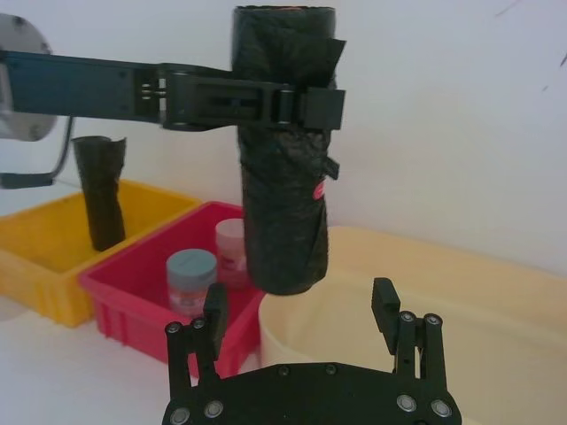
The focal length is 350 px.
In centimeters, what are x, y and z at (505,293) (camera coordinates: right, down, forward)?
(27.6, 10.2, 43.1)

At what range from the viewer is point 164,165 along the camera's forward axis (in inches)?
23.59

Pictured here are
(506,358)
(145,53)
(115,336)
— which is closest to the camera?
(115,336)

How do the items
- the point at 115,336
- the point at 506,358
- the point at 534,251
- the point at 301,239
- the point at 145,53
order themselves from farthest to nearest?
the point at 145,53 > the point at 534,251 > the point at 506,358 > the point at 115,336 > the point at 301,239

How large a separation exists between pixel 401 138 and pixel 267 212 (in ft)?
1.031

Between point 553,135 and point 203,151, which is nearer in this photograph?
point 553,135

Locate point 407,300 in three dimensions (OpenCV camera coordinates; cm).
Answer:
(16.4, 11.8, 46.4)

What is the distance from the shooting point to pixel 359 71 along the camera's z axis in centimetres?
44.0

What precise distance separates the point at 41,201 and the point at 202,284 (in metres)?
0.475

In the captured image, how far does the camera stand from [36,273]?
34.1cm

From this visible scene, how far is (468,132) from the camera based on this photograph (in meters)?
0.419

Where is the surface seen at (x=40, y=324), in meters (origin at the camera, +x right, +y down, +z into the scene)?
(-0.260, 0.120, 0.369)

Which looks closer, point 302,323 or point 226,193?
point 302,323

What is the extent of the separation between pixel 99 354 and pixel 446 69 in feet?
1.598

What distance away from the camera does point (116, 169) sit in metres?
0.460

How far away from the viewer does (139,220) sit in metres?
0.579

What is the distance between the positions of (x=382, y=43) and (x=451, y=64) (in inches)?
3.30

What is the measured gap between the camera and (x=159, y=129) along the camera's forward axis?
0.580 meters

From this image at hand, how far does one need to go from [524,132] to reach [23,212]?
24.50 inches

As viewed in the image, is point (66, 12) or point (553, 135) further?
point (66, 12)

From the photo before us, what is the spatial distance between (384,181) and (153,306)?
326 mm

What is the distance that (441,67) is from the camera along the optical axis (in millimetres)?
407

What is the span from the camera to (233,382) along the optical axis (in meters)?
0.107
